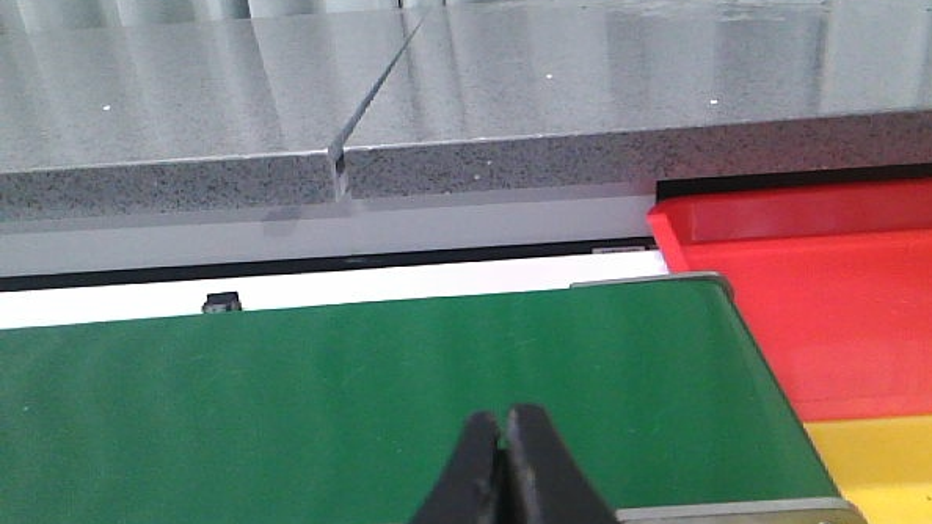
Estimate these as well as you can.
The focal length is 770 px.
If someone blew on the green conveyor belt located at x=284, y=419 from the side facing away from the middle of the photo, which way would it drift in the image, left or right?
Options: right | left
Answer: right
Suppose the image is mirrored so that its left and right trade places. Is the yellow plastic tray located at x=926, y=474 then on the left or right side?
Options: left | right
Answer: left
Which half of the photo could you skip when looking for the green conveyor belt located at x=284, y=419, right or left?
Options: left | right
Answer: right
